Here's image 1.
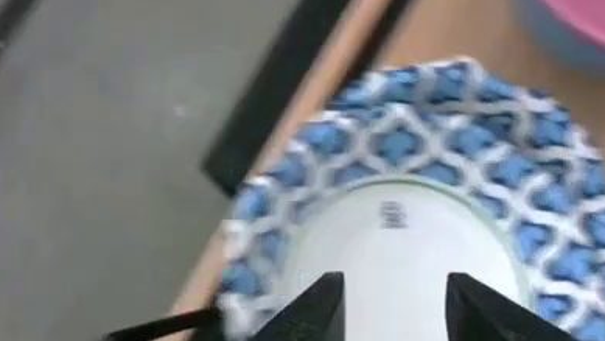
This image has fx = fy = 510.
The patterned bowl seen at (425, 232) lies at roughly 0.3 m from the camera.
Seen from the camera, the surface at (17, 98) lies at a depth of 1.4 m.
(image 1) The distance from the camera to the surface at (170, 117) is 1.3 m.
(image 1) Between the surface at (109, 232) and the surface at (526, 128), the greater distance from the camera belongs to the surface at (109, 232).
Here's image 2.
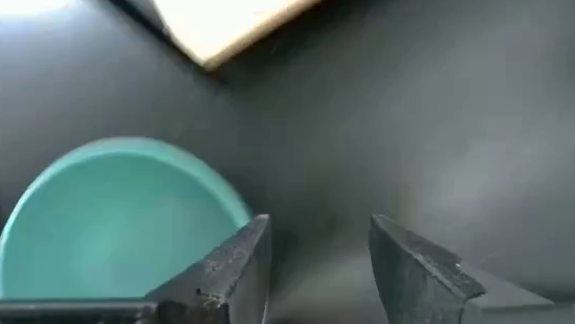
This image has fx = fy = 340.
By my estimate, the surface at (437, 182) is 0.2 m from the camera.
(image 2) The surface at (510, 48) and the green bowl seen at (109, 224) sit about 0.3 m from each other.
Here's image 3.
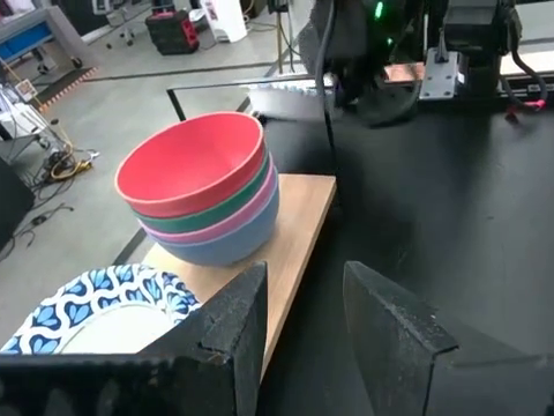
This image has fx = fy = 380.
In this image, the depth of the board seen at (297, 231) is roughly 0.4 m.
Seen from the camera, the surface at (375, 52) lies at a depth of 0.4 m.
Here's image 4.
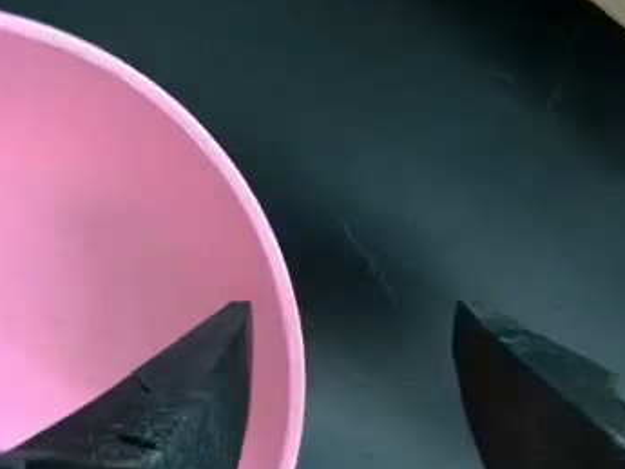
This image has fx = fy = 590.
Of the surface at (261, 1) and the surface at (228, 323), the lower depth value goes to the surface at (228, 323).
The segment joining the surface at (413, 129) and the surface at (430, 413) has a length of 0.1 m.
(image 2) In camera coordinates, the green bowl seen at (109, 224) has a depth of 0.2 m.
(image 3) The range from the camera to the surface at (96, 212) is 2.2 m.
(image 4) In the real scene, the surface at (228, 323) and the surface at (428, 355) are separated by 0.1 m, point to point.
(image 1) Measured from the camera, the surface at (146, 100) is 1.3 m away.
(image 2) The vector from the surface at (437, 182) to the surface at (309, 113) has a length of 0.1 m.
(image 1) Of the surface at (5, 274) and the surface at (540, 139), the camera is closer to the surface at (540, 139).
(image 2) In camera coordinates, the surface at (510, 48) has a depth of 0.2 m.
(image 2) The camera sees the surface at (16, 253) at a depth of 0.2 m.
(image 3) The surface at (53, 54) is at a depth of 4.3 m.
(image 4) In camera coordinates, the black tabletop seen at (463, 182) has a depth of 0.2 m.
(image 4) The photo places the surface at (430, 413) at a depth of 0.2 m.
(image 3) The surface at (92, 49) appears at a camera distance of 5.0 m.
